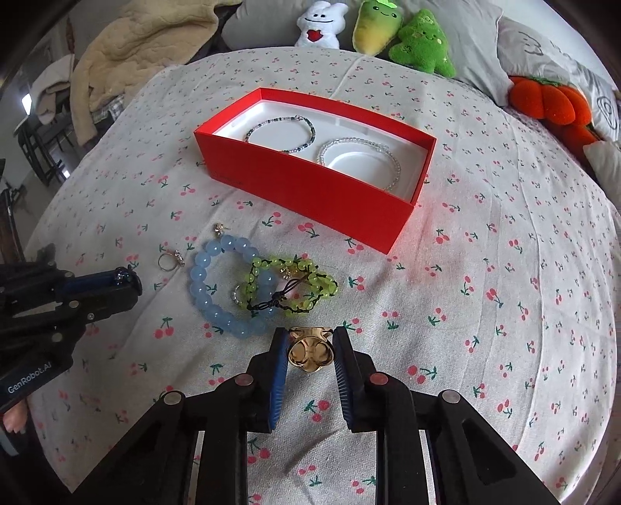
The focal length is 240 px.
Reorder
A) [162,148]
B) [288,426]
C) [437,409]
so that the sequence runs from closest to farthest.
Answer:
[437,409]
[288,426]
[162,148]

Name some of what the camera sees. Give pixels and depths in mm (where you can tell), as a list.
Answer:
- dark beaded bracelet (281, 132)
- clear beaded bracelet (361, 159)
- earring (218, 229): 168 mm
- orange pumpkin cushion (551, 103)
- red box (311, 187): 149 mm
- blue bead bracelet (221, 288)

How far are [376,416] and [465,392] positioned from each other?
95 mm

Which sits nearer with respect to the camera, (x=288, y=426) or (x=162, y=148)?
(x=288, y=426)

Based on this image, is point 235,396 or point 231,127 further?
point 231,127

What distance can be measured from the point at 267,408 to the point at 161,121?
0.430 metres

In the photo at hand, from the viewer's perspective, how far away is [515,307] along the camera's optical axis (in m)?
0.140

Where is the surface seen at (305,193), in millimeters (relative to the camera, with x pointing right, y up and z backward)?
(-4, 55, -157)

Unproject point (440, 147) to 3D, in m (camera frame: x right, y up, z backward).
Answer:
(0.155, 0.152, -0.228)

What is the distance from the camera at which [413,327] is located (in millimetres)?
138

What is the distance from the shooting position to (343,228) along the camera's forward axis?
0.170m

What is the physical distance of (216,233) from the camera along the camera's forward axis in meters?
0.171

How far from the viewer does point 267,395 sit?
2.85 inches

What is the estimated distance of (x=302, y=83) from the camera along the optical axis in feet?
0.938

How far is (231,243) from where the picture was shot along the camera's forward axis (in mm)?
165

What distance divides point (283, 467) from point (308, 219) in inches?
6.58

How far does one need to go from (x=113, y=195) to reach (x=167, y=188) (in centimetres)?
9.2

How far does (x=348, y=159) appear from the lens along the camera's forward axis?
167 mm
